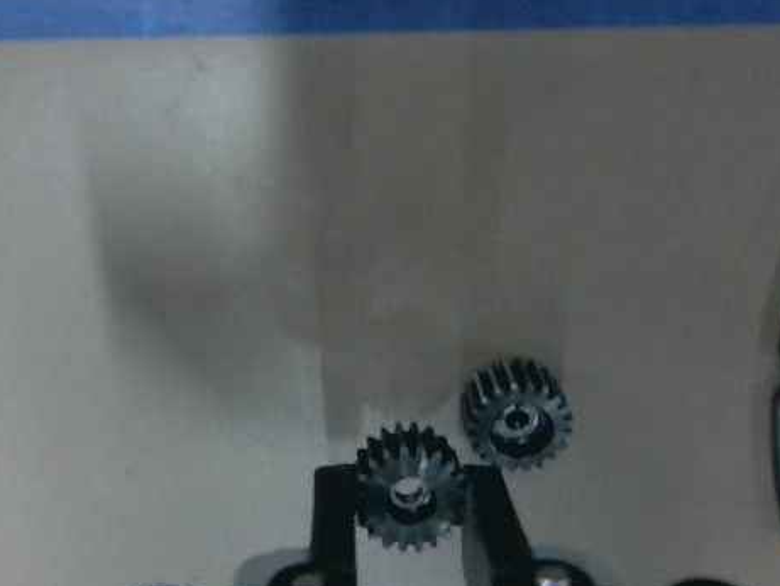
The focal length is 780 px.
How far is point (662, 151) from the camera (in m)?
0.15
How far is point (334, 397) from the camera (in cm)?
16.9
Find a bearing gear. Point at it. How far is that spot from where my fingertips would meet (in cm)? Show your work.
Where the fingertips would meet: at (407, 515), depth ≈ 16.0 cm
Bearing gear: at (411, 476), depth ≈ 15.3 cm
Ahead = object depth - fingertip depth = 15.3 - 16.0 = -0.7 cm
Right of the fingertips ≈ 0.0 cm
Down from the fingertips ≈ -1.0 cm
Total distance = sqrt(ahead^2 + right^2 + down^2) = sqrt((-0.7)^2 + 0.0^2 + (-1.0)^2) = 1.2 cm
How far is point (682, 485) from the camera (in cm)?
17.8
